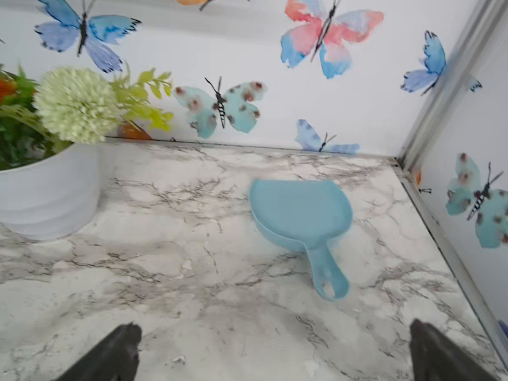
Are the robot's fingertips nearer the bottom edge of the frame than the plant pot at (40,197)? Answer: Yes.
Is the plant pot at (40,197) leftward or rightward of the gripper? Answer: Left.
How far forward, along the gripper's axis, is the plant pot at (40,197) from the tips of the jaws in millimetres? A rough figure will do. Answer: Around 170 mm.
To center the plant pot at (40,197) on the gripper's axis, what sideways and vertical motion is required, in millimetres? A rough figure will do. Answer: Left by 217 mm, down by 46 mm.
